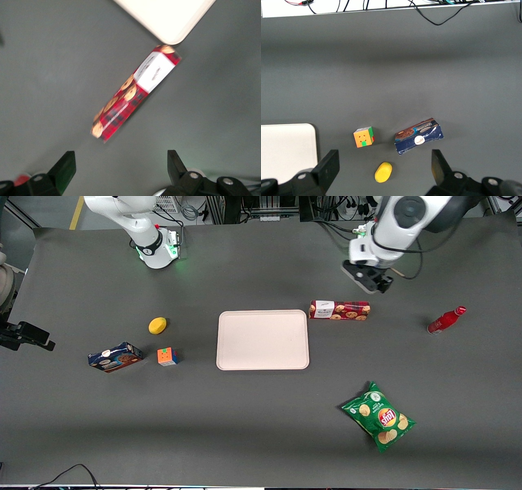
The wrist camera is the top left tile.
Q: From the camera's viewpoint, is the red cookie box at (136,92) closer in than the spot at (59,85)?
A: yes
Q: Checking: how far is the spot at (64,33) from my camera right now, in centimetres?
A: about 35.3 centimetres
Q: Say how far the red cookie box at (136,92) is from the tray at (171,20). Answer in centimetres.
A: about 19.5 centimetres
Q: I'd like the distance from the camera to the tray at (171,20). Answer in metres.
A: about 0.364 metres
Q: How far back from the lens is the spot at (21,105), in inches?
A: about 15.2 inches
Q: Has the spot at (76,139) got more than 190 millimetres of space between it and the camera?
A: yes
